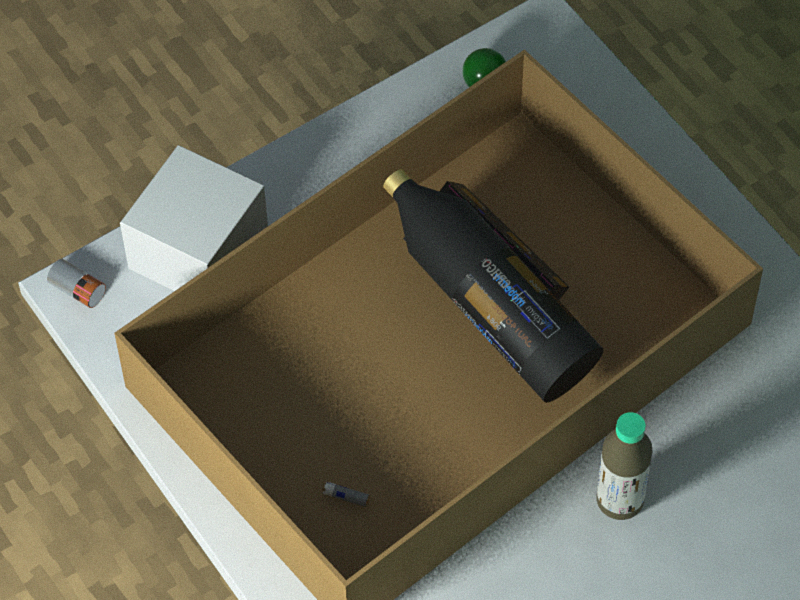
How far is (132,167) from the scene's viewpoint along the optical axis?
3751mm

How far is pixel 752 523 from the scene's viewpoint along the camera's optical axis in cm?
273.8

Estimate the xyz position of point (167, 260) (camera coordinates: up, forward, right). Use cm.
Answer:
(4.5, 284.7, -26.5)

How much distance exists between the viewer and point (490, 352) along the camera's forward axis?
9.354 feet

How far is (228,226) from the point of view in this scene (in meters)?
2.830

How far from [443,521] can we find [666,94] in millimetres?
1351

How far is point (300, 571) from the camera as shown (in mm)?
2682

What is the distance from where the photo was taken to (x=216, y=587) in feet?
11.110

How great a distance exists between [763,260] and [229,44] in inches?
48.37

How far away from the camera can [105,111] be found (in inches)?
149.84

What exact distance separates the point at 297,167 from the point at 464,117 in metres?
0.214

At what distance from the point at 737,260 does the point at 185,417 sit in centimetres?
64.2

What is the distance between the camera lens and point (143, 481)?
3.472m

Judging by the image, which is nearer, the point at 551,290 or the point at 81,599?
the point at 551,290

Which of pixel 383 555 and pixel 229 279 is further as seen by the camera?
pixel 229 279

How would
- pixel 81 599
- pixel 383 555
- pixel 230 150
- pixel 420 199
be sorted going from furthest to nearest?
pixel 230 150 > pixel 81 599 > pixel 420 199 > pixel 383 555

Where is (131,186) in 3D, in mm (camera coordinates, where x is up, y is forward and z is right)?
(170, 3733, -402)

